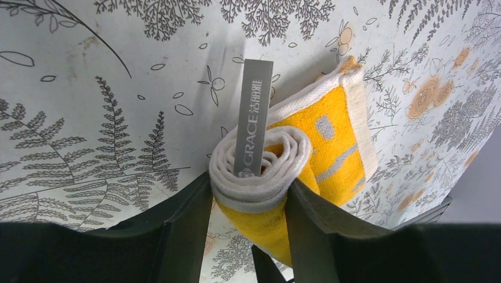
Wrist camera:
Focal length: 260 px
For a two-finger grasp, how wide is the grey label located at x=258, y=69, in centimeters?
1.4cm

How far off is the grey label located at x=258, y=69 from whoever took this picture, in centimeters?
12.1cm

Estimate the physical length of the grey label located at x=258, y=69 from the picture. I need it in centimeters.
5.7cm

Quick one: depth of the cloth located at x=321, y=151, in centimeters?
16.2cm

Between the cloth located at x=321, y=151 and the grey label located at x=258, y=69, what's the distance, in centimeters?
7.1cm

